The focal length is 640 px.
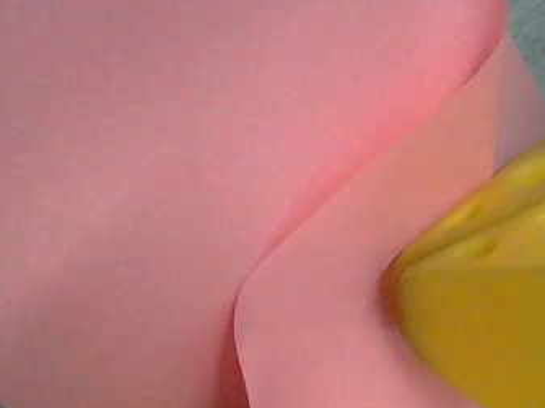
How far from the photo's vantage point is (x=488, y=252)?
3.48 inches

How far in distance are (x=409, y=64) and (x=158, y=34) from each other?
0.043 m

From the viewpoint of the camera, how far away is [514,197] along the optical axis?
9.8cm

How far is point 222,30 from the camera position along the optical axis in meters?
0.087

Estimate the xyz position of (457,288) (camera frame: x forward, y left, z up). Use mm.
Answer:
(86, -25, -11)

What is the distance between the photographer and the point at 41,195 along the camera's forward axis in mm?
76

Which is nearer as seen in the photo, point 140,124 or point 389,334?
point 140,124

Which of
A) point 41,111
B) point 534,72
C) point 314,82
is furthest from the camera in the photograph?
point 534,72

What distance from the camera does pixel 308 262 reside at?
0.097 m

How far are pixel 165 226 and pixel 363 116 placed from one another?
0.037m

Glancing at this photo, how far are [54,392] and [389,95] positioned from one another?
0.067 metres

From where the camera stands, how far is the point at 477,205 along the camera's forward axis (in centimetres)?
10.3

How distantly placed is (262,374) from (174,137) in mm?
37

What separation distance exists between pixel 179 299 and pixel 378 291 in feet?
0.115

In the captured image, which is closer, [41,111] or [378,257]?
[41,111]

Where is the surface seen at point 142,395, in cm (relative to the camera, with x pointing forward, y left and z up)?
(8.5, 1.8, -2.6)

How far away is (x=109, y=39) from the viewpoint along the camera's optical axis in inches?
3.13

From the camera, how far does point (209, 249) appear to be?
89mm

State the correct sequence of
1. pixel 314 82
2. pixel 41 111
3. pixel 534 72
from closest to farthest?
1. pixel 41 111
2. pixel 314 82
3. pixel 534 72

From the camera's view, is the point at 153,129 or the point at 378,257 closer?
the point at 153,129

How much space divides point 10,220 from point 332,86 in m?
0.050

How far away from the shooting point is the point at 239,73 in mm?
89

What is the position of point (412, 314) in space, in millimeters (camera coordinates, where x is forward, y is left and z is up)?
(95, -21, -16)
